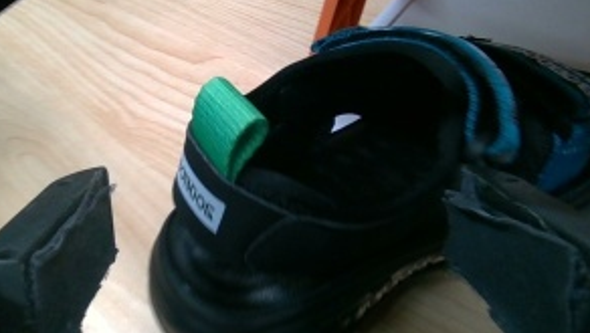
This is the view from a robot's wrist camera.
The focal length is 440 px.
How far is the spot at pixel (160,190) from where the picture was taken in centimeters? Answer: 23.1 centimeters
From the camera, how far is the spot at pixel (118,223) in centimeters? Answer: 22.3 centimeters
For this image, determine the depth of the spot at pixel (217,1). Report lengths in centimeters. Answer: 31.6 centimeters
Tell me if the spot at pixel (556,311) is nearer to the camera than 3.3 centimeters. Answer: No
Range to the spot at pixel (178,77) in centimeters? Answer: 27.7 centimeters
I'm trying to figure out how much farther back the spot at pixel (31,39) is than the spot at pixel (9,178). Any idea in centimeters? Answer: 7.8 centimeters
